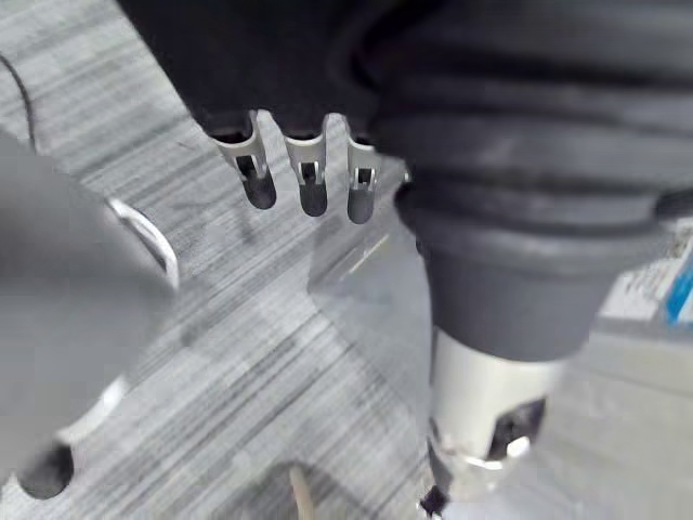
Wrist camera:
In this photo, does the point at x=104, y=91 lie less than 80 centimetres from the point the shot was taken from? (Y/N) Y
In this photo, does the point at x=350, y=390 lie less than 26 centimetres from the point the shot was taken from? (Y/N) N
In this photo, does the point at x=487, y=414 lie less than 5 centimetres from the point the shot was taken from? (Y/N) N
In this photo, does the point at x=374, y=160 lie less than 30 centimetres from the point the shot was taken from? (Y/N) Y
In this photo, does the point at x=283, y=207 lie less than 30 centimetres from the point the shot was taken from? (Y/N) N
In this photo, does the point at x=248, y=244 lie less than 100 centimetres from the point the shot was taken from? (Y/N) Y
